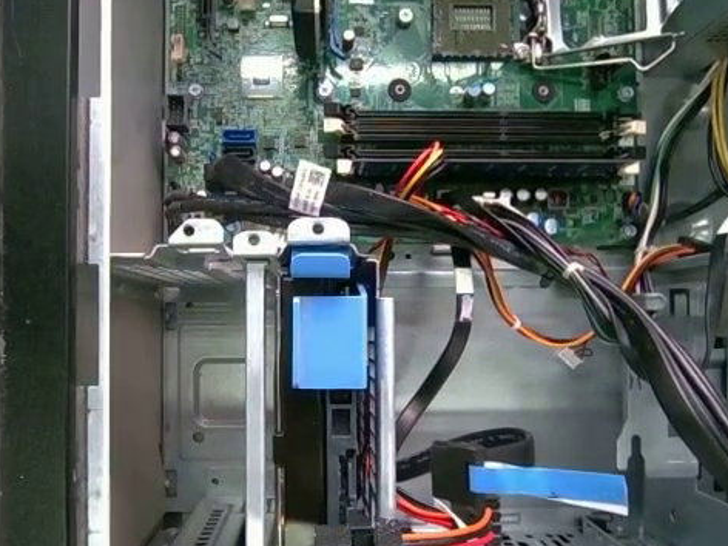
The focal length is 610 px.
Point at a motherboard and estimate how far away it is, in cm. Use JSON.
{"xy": [341, 51], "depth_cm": 30.9}
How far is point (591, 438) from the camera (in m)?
0.329
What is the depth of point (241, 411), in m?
0.321
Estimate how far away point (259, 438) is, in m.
0.173
